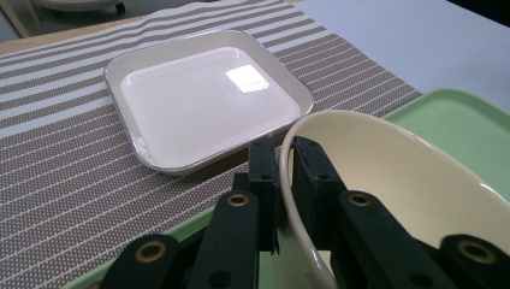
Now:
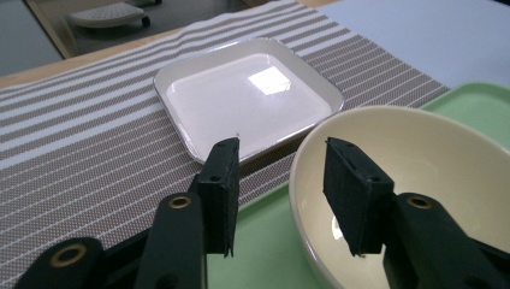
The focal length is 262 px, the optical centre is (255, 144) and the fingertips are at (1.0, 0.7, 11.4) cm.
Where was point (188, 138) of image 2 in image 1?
[139, 138]
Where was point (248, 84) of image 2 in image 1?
[214, 80]
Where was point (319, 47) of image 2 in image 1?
[293, 44]
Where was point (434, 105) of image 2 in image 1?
[406, 110]
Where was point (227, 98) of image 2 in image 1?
[190, 93]
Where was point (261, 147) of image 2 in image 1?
[223, 149]
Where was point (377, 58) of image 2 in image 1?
[351, 58]
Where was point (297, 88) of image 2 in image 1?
[267, 86]
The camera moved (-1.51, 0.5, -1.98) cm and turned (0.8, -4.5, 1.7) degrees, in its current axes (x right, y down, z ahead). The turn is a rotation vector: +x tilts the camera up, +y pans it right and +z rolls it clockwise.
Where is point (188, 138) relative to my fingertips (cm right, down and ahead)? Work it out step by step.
Match in image 1: (139, 138)
Lens distortion: small
Corrected for the turn = (139, 138) rotated by (-0.8, 4.5, -1.7) degrees = (163, 145)
Parallax in x = 163 − 188 = -25 px
Pixels from centre = 163 − 255 = -92 px
Depth = (focal length × move right − pixels from centre × move ahead) / parallax = (262 × (-1.51) − (-92) × (-1.98)) / (-25) = (-395.62 − 182.16) / (-25) = -577.78 / (-25) = 23.1 cm
Right of the camera = (x − centre x) × depth / focal length = (188 − 255) × 23.1 / 262 = -5.9 cm
Down from the camera = (y − centre y) × depth / focal length = (138 − 144) × 23.1 / 262 = -0.5 cm
From the fingertips = (right, down, depth) − fingertips = (-5.9, -0.5, 23.1) − (1.0, 0.7, 11.4) = (-6.9, -1.2, 11.7) cm
Would the fingertips close on that exact spot? no
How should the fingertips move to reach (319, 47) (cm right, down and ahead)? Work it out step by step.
Match in image 1: (293, 44)
Lens distortion: small
Corrected for the turn = (293, 44) rotated by (-0.8, 4.5, -1.7) degrees = (311, 45)
Parallax in x = 311 − 319 = -8 px, too small to triangulate
Depth by eye ≈ 33.0 cm
Right of the camera = (x − centre x) × depth / focal length = (319 − 255) × 33.0 / 262 = 8.1 cm
Down from the camera = (y − centre y) × depth / focal length = (47 − 144) × 33.0 / 262 = -12.2 cm
From the fingertips = (right, down, depth) − fingertips = (8.1, -12.2, 33.0) − (1.0, 0.7, 11.4) = (7.1, -12.9, 21.6) cm
Would the fingertips close on that exact spot? no
